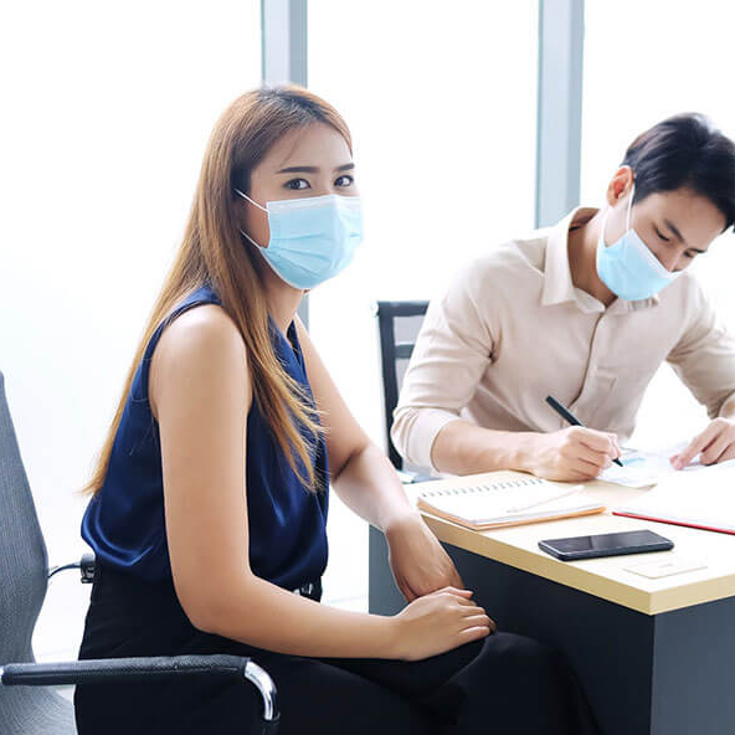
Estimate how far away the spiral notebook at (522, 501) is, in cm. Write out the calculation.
Edges: (425, 514), (590, 493)
Real size across the view ~ 23.4 cm
Size in the image = sqrt((590 - 425)**2 + (514 - 493)**2) = 166 px
Focal length ~ 1210 px
Depth = focal length * real size / size in the image = 1210 * 23.4 / 166 = 170.6 cm
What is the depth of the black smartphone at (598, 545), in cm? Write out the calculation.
Edges: (544, 552), (669, 539)
Real size across the view ~ 15.4 cm
Size in the image = sqrt((669 - 544)**2 + (552 - 539)**2) = 126 px
Depth = focal length * real size / size in the image = 1210 * 15.4 / 126 = 147.9 cm
